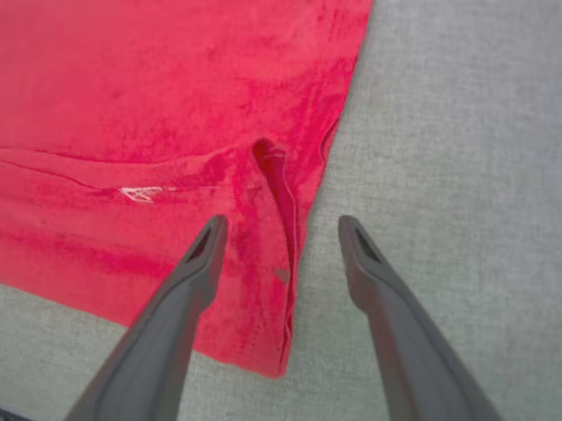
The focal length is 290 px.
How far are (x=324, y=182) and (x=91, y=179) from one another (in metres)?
0.117

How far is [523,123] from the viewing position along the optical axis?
13.6 centimetres

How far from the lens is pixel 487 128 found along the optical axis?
13.6 cm

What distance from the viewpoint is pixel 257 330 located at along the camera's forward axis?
0.424ft

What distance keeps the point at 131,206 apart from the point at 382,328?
12.5 centimetres

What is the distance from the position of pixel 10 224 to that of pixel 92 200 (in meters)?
0.047

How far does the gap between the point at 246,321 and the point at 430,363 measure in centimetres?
8.6

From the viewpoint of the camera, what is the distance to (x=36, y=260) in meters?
0.142

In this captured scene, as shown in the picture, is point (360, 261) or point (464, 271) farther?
point (464, 271)

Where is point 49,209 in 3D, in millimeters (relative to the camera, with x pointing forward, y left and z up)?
(143, 118, 0)

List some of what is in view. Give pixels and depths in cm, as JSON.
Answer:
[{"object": "garment", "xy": [140, 105], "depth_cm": 14.8}]

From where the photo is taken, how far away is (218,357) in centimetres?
13.0

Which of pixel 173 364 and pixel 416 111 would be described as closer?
pixel 173 364

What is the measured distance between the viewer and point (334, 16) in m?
0.150

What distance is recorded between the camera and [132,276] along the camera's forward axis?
0.138m

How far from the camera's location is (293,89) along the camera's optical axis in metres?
0.142

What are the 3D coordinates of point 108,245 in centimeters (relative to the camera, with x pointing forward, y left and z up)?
(13.9, 8.4, -1.7)

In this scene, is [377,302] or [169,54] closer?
[377,302]
